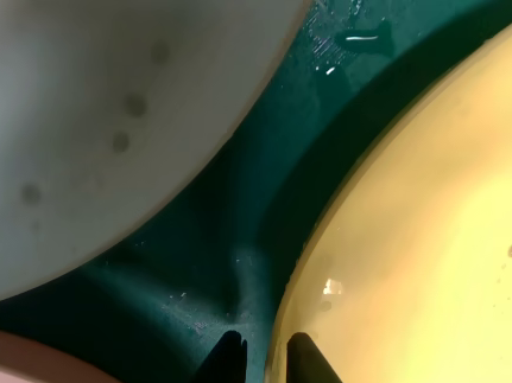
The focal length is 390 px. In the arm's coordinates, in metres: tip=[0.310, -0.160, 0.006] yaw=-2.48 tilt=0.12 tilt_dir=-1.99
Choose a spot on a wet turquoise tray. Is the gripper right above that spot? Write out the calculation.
Wet turquoise tray: pixel (229, 213)
Going straight down, the gripper lands at: (259, 325)
Offset right in the picture: about -0.008 m
Offset up in the picture: about 0.033 m
Picture right, in the arm's axes = (cos(yaw), sin(yaw)) = (cos(-2.48), sin(-2.48)) = (-0.789, -0.614)
Picture up, in the arm's axes = (-sin(yaw), cos(yaw)) = (0.614, -0.789)
Move = offset right * picture right + offset up * picture up = -0.008 * (-0.789, -0.614) + 0.033 * (0.614, -0.789) = (0.027, -0.021) m
New position = tip + move = (0.310, -0.160) + (0.027, -0.021) = (0.337, -0.181) m
Length of the move = sqrt(0.027^2 + (-0.021)^2) = 0.034 m
Lined up (within 0.02 m)? 0.034 >= 0.02, so no
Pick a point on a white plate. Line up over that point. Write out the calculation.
White plate: pixel (16, 154)
Going straight down, the gripper lands at: (259, 325)
Offset right in the picture: about -0.050 m
Offset up in the picture: about 0.049 m
Picture right, in the arm's axes = (cos(yaw), sin(yaw)) = (cos(-2.48), sin(-2.48)) = (-0.789, -0.614)
Picture up, in the arm's axes = (-sin(yaw), cos(yaw)) = (0.614, -0.789)
Move = offset right * picture right + offset up * picture up = -0.050 * (-0.789, -0.614) + 0.049 * (0.614, -0.789) = (0.070, -0.008) m
New position = tip + move = (0.310, -0.160) + (0.070, -0.008) = (0.380, -0.168) m
Length of the move = sqrt(0.070^2 + (-0.008)^2) = 0.070 m
Lined up to begin with (within 0.02 m)? 0.070 >= 0.02, so no
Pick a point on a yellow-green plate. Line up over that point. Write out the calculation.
Yellow-green plate: pixel (479, 237)
Going straight down, the gripper lands at: (259, 325)
Offset right in the picture: about 0.055 m
Offset up in the picture: about 0.025 m
Picture right, in the arm's axes = (cos(yaw), sin(yaw)) = (cos(-2.48), sin(-2.48)) = (-0.789, -0.614)
Picture up, in the arm's axes = (-sin(yaw), cos(yaw)) = (0.614, -0.789)
Move = offset right * picture right + offset up * picture up = 0.055 * (-0.789, -0.614) + 0.025 * (0.614, -0.789) = (-0.028, -0.053) m
New position = tip + move = (0.310, -0.160) + (-0.028, -0.053) = (0.282, -0.213) m
Length of the move = sqrt((-0.028)^2 + (-0.053)^2) = 0.060 m
Lined up to begin with (within 0.02 m)? 0.060 >= 0.02, so no
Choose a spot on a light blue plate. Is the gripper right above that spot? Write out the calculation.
Light blue plate: pixel (51, 131)
Going straight down, the gripper lands at: (259, 325)
Offset right in the picture: about -0.042 m
Offset up in the picture: about 0.053 m
Picture right, in the arm's axes = (cos(yaw), sin(yaw)) = (cos(-2.48), sin(-2.48)) = (-0.789, -0.614)
Picture up, in the arm's axes = (-sin(yaw), cos(yaw)) = (0.614, -0.789)
Move = offset right * picture right + offset up * picture up = -0.042 * (-0.789, -0.614) + 0.053 * (0.614, -0.789) = (0.066, -0.016) m
New position = tip + move = (0.310, -0.160) + (0.066, -0.016) = (0.376, -0.176) m
Length of the move = sqrt(0.066^2 + (-0.016)^2) = 0.068 m
Lined up (within 0.02 m)? 0.068 >= 0.02, so no
